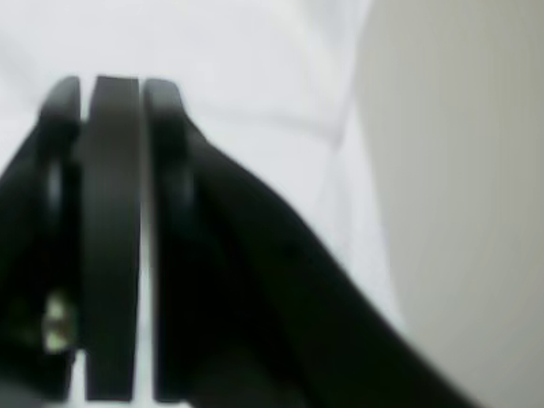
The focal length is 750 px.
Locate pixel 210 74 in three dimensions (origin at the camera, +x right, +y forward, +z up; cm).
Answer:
(-1.5, 18.0, 3.1)

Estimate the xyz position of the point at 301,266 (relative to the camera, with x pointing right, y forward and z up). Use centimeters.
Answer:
(0.3, 8.2, -0.7)

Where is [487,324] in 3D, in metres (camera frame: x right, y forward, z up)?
(0.057, 0.222, -0.033)

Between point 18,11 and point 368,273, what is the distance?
4.21 inches

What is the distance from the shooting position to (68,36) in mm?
160

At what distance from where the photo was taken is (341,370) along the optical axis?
0.068m

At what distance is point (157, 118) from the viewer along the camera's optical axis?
10.4 cm

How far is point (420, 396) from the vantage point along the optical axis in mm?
67

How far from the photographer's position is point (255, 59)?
0.620 ft

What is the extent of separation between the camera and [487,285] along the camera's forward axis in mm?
225

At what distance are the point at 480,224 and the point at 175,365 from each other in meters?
0.148

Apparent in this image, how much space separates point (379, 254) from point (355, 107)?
39 millimetres

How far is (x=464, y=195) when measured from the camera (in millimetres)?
225

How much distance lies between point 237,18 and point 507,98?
0.098 metres

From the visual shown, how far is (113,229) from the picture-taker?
3.45 inches

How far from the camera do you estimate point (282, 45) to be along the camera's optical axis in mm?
194
